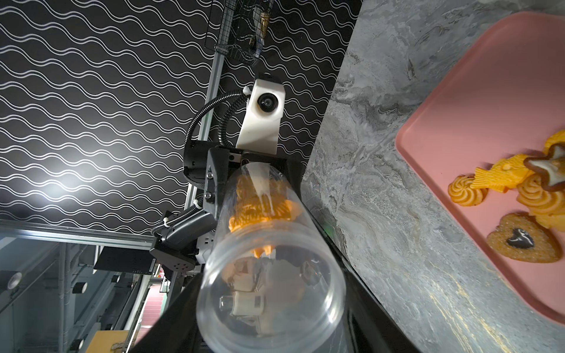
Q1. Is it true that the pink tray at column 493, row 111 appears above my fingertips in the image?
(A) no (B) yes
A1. B

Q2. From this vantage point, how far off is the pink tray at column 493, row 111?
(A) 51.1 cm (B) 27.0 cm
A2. B

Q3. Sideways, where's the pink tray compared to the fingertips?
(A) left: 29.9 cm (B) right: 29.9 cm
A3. B

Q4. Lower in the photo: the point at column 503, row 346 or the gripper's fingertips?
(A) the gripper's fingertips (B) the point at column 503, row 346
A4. B

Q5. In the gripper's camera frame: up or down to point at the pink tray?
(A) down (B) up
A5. B

